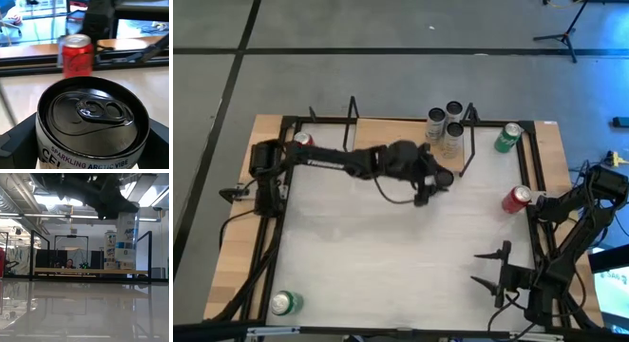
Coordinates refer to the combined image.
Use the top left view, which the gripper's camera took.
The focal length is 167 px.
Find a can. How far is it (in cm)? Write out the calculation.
Position in the image: (91, 127)
Edge pixels: (36, 129), (149, 129)
Apparent span = 149 - 36 = 113 px
Real span ≈ 5.2 cm
Distance = focal length × real span / apparent span = 167 × 5.2 / 113 = 7.7 cm
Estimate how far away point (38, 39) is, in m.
2.434
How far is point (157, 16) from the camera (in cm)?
62.1
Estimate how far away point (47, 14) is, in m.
3.030
